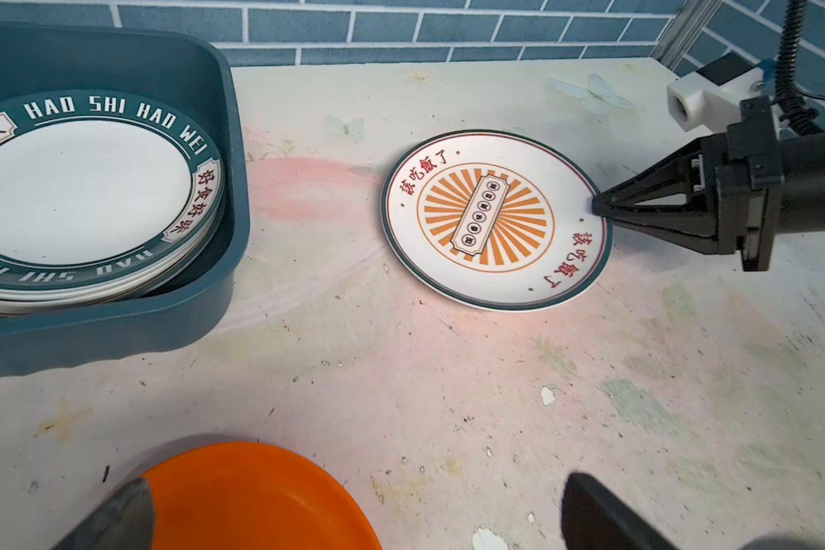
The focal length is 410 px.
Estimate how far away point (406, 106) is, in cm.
46.2
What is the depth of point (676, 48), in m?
0.70
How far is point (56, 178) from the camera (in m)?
0.28
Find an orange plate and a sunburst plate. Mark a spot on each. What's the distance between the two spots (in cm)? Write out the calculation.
Orange plate: at (252, 522), depth ≈ 19.9 cm
Sunburst plate: at (484, 219), depth ≈ 34.6 cm
Difference in the image plane ≈ 21.3 cm
Depth difference = 34.6 − 19.9 = 14.7 cm
Straight-line distance = √(difference in the image plane² + depth difference²) = √(21.3² + 14.7²) = 25.9 cm
